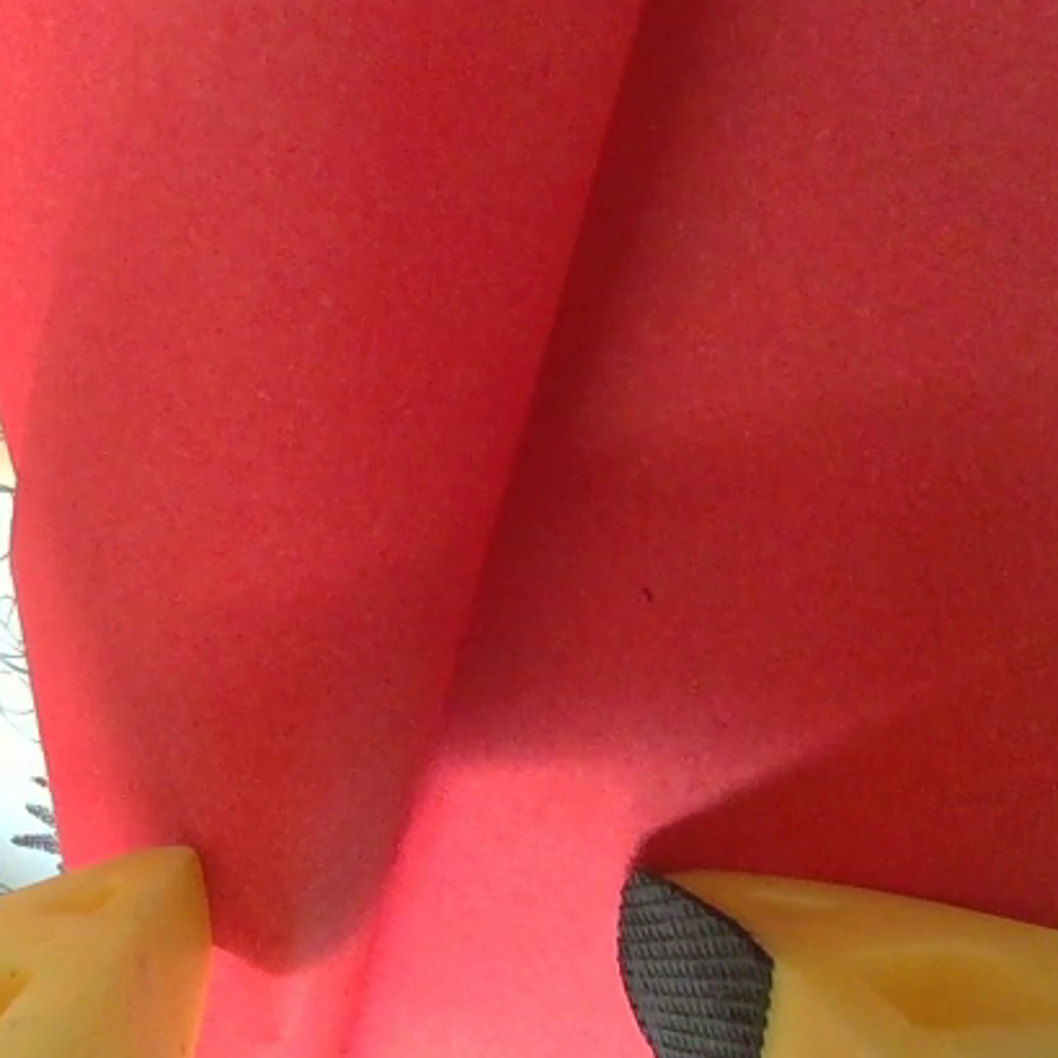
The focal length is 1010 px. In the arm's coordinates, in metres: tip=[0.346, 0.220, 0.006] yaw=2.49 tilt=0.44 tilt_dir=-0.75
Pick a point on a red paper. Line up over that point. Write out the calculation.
Red paper: at (261, 140)
Where the gripper would land: (451, 886)
Offset right in the picture ≈ -0.008 m
Offset up in the picture ≈ 0.066 m
Picture right, in the arm's axes = (cos(yaw), sin(yaw)) = (cos(2.49), sin(2.49)) = (-0.795, 0.606)
Picture up, in the arm's axes = (-sin(yaw), cos(yaw)) = (-0.606, -0.795)
Move = offset right × picture right + offset up × picture up = -0.008 × (-0.795, 0.606) + 0.066 × (-0.606, -0.795) = (-0.034, -0.057) m
Goal = tip + move = (0.346, 0.220) + (-0.034, -0.057) = (0.312, 0.163) m
Distance to move = √((-0.034)² + (-0.057)²) = 0.066 m
Lined up before moving (within 0.02 m)? 0.066 ≥ 0.02, so no
